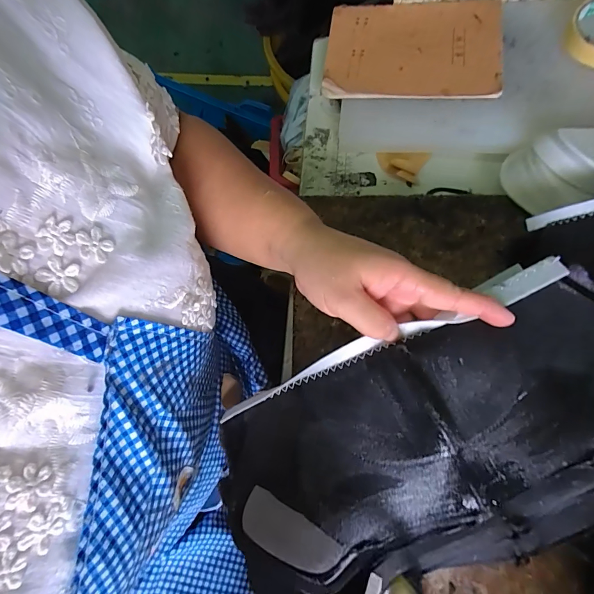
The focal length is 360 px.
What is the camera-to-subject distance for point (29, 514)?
161 mm

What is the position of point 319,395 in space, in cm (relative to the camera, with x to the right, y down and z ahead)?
(1.6, 7.0, 26.2)

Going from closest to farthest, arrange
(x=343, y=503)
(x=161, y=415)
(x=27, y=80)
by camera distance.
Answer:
(x=27, y=80) < (x=161, y=415) < (x=343, y=503)

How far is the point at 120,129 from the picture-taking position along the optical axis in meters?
0.207

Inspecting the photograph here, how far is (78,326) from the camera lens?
176 mm

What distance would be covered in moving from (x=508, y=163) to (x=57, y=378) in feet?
1.523

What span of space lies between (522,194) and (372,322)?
274 mm

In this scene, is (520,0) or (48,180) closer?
(48,180)

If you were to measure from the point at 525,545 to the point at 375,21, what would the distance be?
56.0cm

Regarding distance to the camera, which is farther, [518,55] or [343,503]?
[518,55]

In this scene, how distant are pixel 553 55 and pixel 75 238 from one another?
51.8 cm

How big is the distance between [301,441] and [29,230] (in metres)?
0.206

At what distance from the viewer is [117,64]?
7.63 inches

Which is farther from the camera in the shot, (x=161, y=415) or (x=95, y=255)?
(x=161, y=415)

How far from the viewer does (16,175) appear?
15.6 cm

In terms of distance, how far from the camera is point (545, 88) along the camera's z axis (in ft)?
1.305

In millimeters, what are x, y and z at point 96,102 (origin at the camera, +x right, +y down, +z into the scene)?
(-111, -108, 194)

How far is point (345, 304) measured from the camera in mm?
228

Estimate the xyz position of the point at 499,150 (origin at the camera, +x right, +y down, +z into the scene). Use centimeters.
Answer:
(23.4, -17.0, 41.2)

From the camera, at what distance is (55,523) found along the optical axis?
0.170m

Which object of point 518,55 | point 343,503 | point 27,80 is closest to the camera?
point 27,80

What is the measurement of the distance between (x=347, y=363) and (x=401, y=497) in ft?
0.296

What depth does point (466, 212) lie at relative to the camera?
38.3cm
